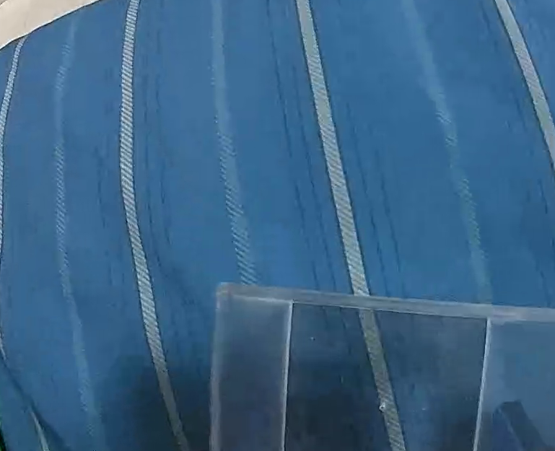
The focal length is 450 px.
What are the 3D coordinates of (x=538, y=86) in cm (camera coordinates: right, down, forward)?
(8.3, -5.0, 12.5)

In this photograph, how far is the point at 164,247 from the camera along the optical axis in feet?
0.46

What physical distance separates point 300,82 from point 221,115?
0.090 ft

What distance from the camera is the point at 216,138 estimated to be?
0.14 metres

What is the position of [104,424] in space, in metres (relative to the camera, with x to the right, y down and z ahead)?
(-0.062, 0.064, 0.133)

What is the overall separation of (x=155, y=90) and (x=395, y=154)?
3.42 inches

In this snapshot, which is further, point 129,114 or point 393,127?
point 129,114

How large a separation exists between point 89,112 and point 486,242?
14.7 centimetres

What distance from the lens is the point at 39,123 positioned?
6.37 inches

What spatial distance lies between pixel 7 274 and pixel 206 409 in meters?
0.10

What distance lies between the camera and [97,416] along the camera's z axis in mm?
134

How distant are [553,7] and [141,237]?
0.551ft

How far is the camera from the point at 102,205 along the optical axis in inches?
5.79

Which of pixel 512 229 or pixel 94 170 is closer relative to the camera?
pixel 512 229

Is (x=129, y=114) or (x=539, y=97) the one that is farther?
(x=129, y=114)

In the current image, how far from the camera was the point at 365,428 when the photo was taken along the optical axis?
11.6cm

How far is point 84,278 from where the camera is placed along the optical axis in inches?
5.65

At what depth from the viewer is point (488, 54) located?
13.0 cm

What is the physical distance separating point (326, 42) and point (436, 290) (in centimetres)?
8.9

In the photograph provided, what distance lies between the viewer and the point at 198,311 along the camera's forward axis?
0.13 meters

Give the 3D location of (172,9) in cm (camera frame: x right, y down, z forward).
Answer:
(-4.5, -8.6, 15.9)
